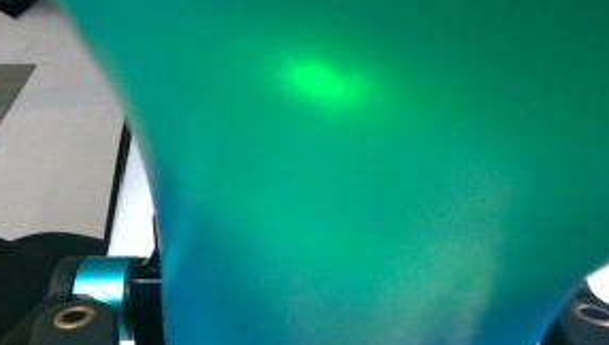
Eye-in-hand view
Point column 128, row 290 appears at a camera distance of 3.2 in.
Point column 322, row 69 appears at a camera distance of 1.9 in.
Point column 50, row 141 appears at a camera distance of 53.7 in.
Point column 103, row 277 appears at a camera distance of 3.2 in.
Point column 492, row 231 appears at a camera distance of 2.1 in.
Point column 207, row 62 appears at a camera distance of 1.9 in.
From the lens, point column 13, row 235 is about 43.0 in away.
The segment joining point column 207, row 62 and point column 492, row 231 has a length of 1.4 in.
